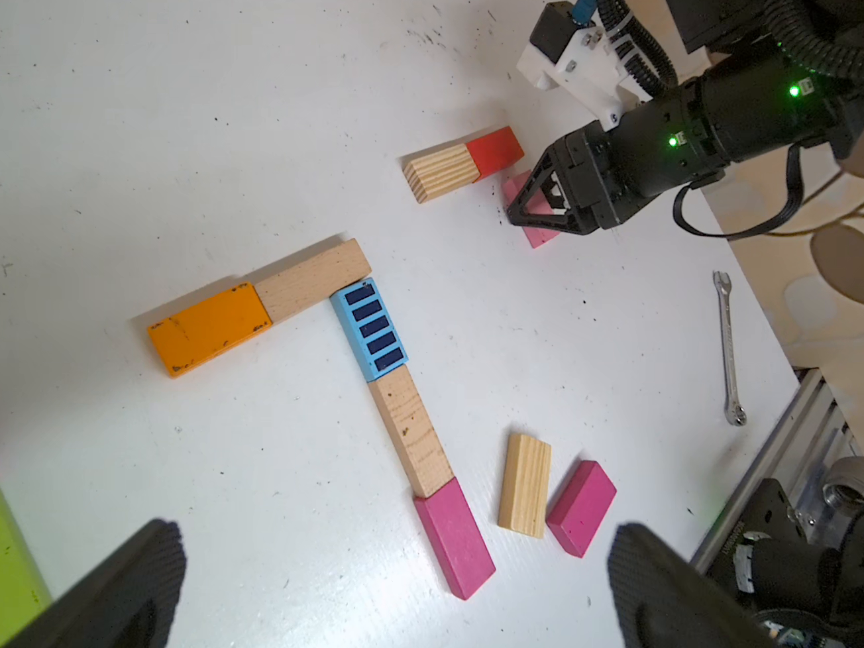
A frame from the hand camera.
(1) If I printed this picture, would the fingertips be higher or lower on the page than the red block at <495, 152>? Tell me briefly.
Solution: In the picture, the fingertips appear lower than the red block at <495, 152>.
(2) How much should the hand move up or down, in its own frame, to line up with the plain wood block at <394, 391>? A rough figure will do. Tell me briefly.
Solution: Move 9 cm down.
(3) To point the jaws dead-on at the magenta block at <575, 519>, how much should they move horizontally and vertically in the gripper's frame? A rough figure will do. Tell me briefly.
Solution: Move 13 cm right and 19 cm down.
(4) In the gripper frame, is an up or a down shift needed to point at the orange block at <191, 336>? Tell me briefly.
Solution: It's down in the gripper's frame.
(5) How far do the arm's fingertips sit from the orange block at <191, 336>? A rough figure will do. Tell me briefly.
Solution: It measures 18 cm.
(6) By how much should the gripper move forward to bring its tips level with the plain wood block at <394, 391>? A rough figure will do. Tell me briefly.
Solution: 16 cm ahead.
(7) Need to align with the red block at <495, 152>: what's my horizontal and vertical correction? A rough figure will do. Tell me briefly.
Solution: Adjust 8 cm right and 2 cm up.
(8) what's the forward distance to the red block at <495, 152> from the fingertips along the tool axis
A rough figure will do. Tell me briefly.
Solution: About 33 cm, forward only.
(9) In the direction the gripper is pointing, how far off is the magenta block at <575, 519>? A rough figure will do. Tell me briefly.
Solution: Around 15 cm forward.
